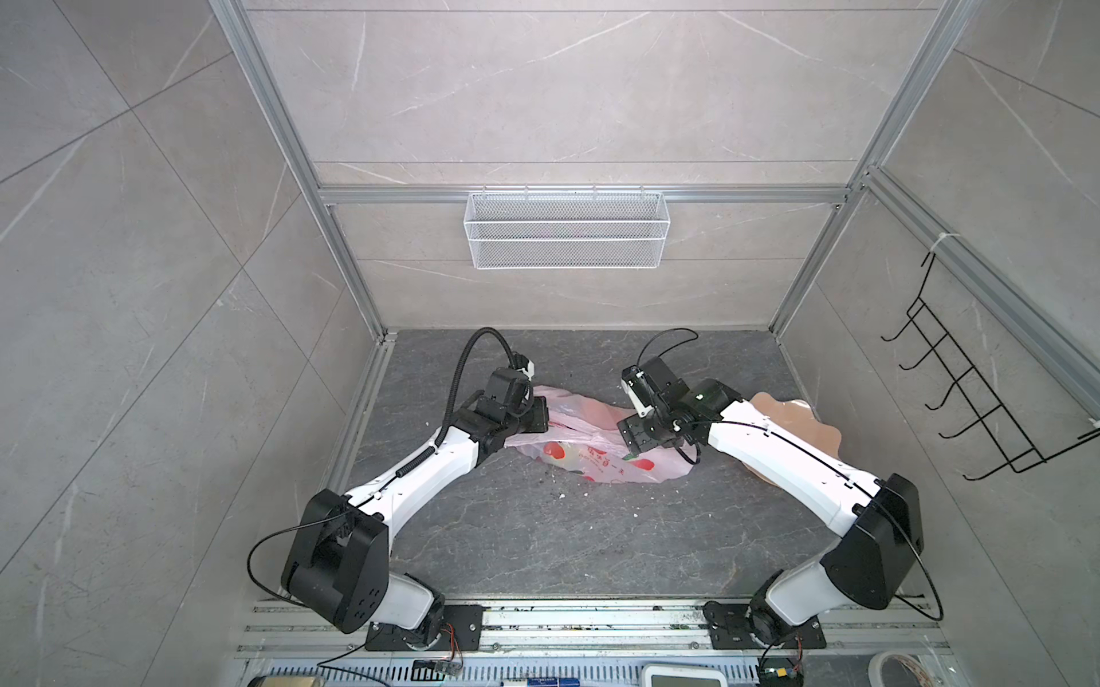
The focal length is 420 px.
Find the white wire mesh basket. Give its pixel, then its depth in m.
(594, 219), 0.938 m
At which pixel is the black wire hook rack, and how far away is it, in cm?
(1021, 455), 59.2 cm
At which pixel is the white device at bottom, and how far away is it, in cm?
(652, 675), 66.7 cm
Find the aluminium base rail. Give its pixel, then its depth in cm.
(514, 631), 75.8 cm
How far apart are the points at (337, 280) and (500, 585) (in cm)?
83.0
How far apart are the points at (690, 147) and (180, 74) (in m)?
0.873
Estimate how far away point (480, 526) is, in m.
0.869
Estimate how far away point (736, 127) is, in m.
0.845
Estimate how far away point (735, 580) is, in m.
0.808
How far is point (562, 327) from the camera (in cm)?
124.3
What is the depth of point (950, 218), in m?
0.732
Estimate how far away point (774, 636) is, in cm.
65.7
